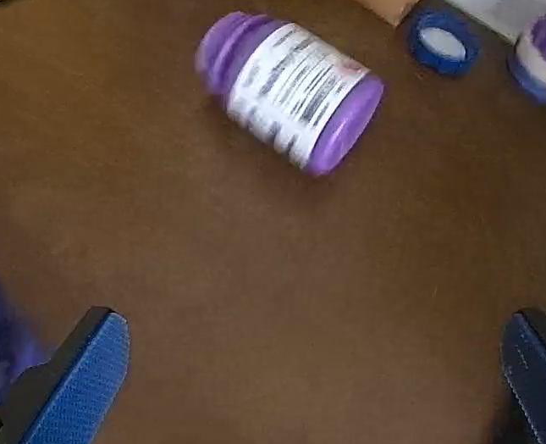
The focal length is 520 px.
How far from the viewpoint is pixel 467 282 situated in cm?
28.5

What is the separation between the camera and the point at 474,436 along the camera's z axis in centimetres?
24.5

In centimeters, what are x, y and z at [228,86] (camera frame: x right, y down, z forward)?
(-2.4, -7.2, 27.0)

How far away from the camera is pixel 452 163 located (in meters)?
0.321

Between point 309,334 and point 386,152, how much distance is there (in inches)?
5.01

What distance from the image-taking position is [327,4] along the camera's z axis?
0.377m

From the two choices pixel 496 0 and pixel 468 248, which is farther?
pixel 496 0

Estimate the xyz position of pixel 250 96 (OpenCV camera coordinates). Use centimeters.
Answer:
(-1.2, -6.4, 26.1)

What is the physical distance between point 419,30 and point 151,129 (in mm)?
200

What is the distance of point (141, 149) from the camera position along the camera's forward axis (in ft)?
0.994

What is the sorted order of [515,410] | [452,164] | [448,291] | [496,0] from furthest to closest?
[496,0] → [452,164] → [448,291] → [515,410]

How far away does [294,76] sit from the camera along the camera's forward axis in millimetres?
256

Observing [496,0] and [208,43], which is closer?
[208,43]

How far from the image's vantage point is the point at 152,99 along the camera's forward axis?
1.048 feet

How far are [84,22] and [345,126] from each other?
0.217 m

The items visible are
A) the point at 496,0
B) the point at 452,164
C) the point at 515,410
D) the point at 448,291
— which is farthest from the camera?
the point at 496,0

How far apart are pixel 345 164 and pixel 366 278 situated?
7.3 centimetres

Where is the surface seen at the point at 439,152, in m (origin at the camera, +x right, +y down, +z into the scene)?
(0.108, -0.044, 0.324)

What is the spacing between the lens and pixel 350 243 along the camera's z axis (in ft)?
0.950

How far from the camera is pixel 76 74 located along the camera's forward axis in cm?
32.2

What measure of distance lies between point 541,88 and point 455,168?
10.5 centimetres

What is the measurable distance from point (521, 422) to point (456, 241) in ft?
0.373
